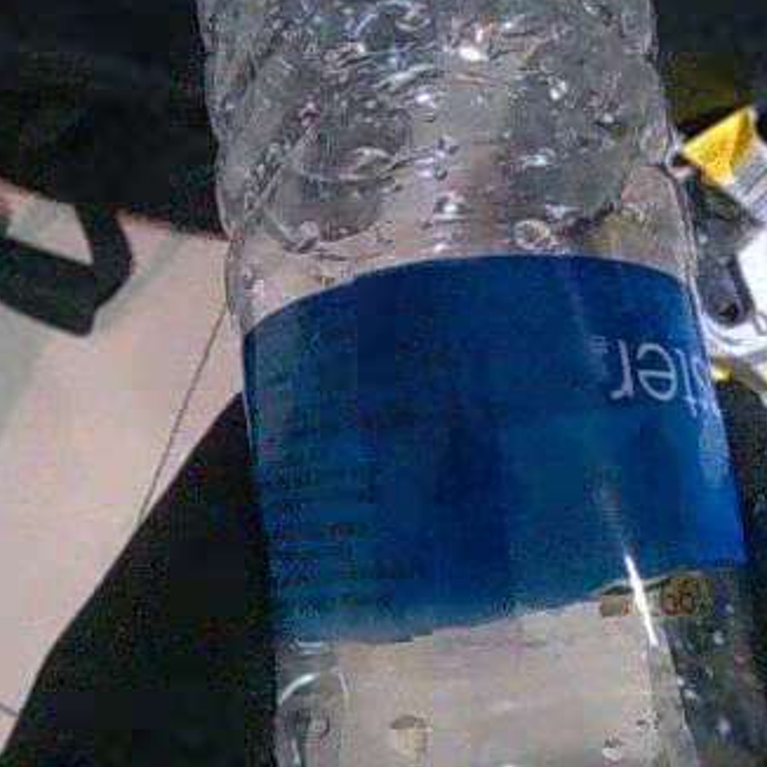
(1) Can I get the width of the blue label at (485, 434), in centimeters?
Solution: 2.6
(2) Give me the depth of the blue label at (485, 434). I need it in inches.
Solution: 2.7
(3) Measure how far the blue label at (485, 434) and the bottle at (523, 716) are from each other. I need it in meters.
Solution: 0.020
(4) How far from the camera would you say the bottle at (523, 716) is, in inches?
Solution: 2.7
